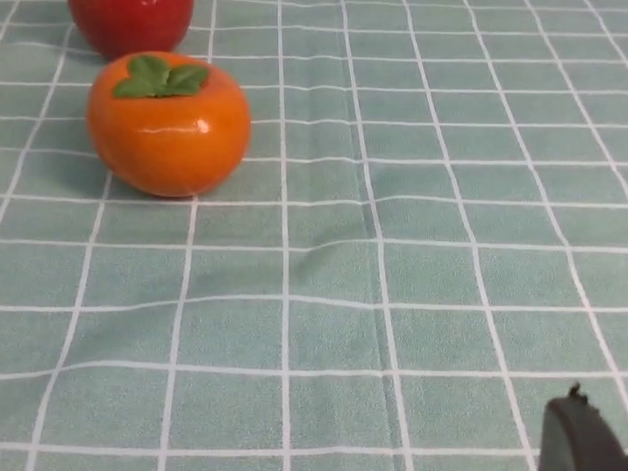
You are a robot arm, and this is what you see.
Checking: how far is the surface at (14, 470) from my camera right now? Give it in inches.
12 in.
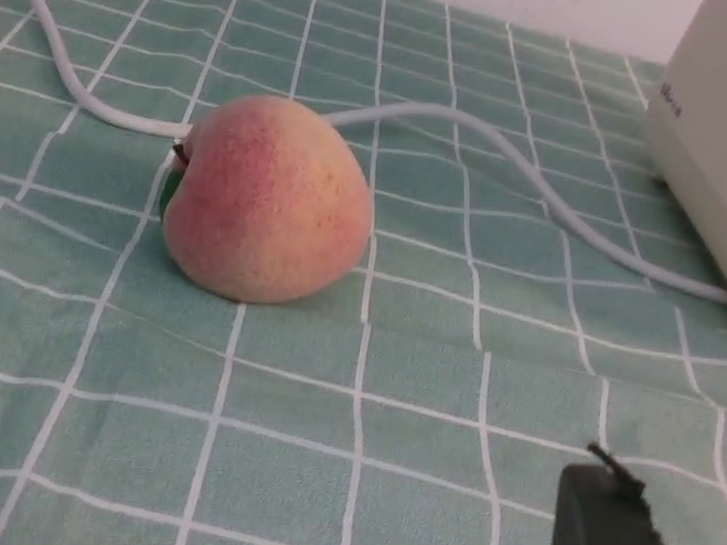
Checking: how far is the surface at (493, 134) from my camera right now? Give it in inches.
20 in.
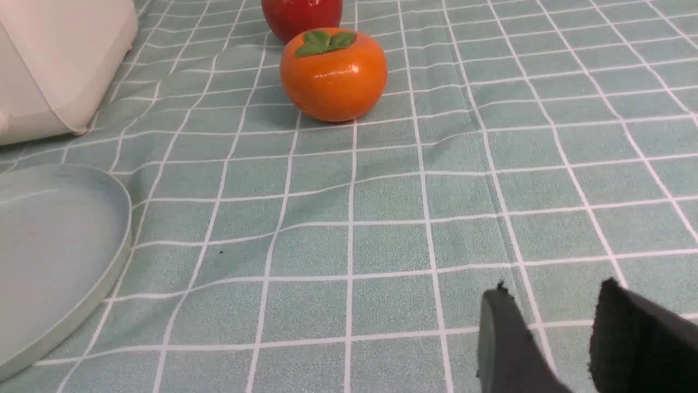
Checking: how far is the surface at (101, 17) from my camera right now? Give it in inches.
18 in.
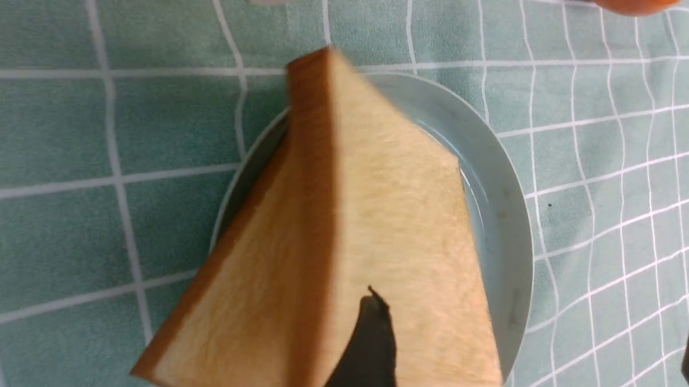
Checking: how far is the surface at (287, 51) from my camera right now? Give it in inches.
9 in.
